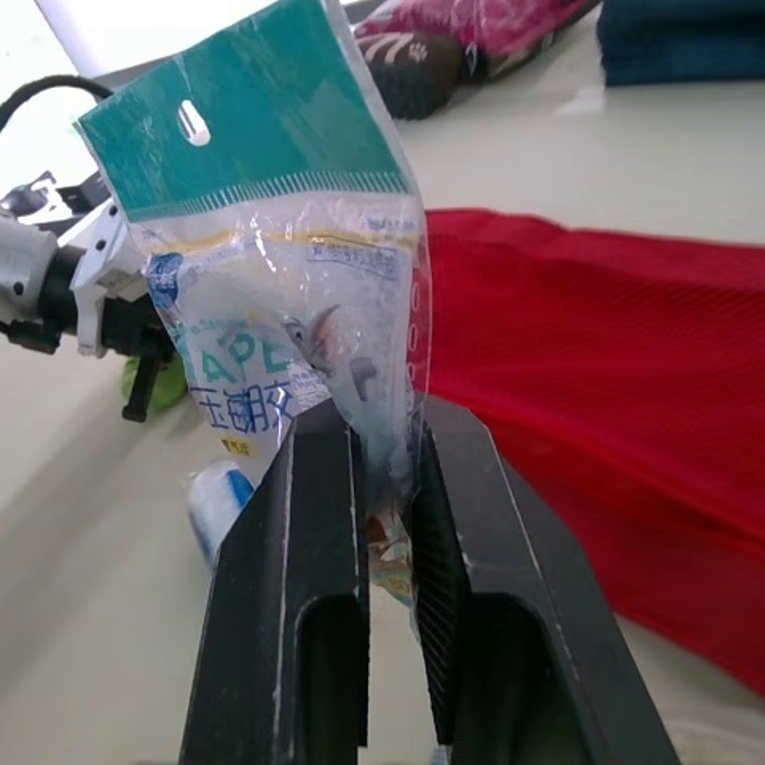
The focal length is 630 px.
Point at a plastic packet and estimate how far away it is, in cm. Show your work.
Position in the image: (252, 163)
Edge pixels: (201, 43), (399, 517)
Apparent span = sqrt((399 - 201)**2 + (517 - 43)**2) = 514 px
Physical span ~ 7.2 cm
Depth = focal length * physical span / apparent span = 630 * 7.2 / 514 = 8.8 cm
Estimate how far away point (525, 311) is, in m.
0.293
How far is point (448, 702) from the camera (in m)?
0.065
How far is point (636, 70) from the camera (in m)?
0.430
